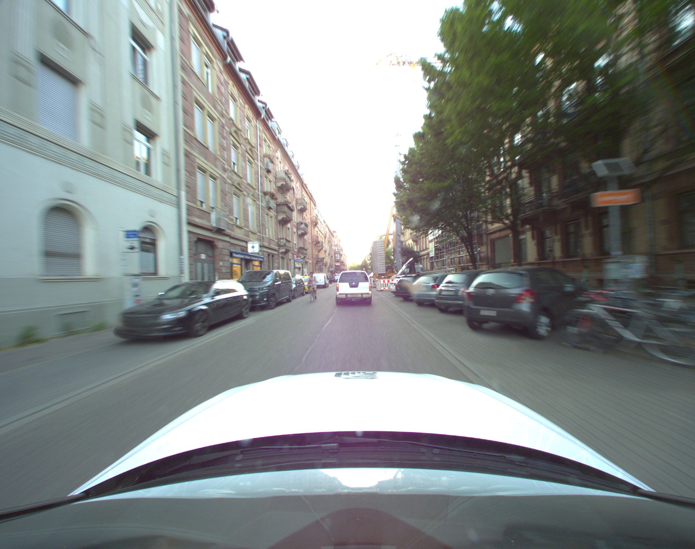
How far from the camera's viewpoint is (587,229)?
13264mm

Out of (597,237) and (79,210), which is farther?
(597,237)

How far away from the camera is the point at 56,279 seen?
270 inches

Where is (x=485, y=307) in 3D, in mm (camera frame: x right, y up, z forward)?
(3039, -764, 5921)

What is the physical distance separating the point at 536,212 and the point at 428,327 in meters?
13.4

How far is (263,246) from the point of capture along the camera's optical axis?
22.2m

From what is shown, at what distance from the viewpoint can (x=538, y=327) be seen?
539 cm

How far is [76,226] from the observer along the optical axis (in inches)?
305

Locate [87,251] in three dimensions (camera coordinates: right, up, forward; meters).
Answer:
(-8.08, 0.65, 7.93)

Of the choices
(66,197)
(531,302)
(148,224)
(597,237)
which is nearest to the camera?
(531,302)

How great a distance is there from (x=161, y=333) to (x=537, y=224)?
66.2ft

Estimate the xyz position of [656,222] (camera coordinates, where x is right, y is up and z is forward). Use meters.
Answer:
(12.11, 2.00, 10.36)

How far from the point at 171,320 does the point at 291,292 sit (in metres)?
9.29

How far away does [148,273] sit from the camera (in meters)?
10.4

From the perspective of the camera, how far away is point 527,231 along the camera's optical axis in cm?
1794

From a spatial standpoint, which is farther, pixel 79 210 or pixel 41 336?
pixel 79 210

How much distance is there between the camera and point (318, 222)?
56093mm

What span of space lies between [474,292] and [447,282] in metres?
3.32

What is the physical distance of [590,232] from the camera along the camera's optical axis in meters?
13.1

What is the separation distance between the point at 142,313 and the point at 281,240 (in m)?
22.9

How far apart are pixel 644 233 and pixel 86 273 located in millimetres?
20348

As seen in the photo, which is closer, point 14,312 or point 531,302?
point 531,302

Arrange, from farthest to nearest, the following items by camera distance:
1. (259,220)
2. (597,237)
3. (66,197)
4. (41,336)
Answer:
(259,220), (597,237), (66,197), (41,336)
